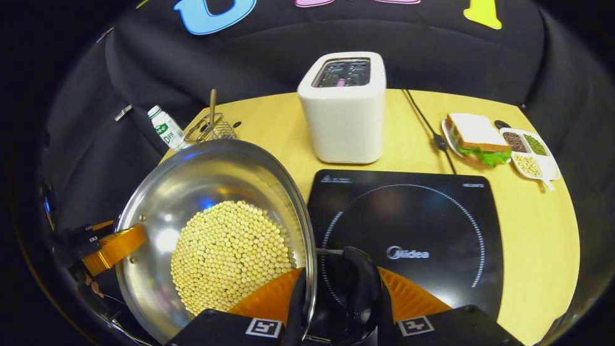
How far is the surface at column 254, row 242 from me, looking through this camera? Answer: 185 millimetres, roughly.
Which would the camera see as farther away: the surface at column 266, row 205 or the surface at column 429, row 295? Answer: My answer is the surface at column 266, row 205.
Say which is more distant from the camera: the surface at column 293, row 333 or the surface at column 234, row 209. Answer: I'd go with the surface at column 234, row 209.
